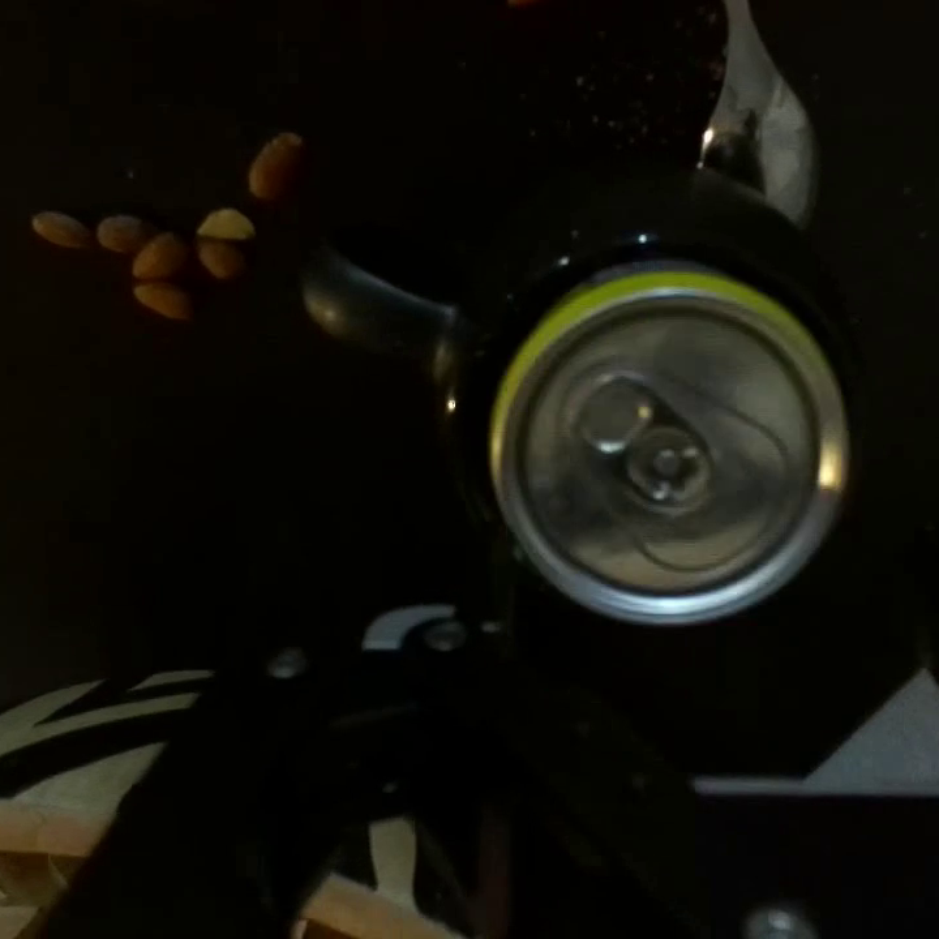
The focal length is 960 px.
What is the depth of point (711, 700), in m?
0.360
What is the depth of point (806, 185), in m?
0.278
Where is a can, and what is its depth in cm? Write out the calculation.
Location: (669, 445)
Edge pixels: (550, 584), (787, 307)
Size in pixels = sqrt((787 - 550)**2 + (584 - 307)**2) = 365 px
Actual size ~ 7.6 cm
Depth = focal length * actual size / size in pixels = 960 * 7.6 / 365 = 20.0 cm
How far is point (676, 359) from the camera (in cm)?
19.0
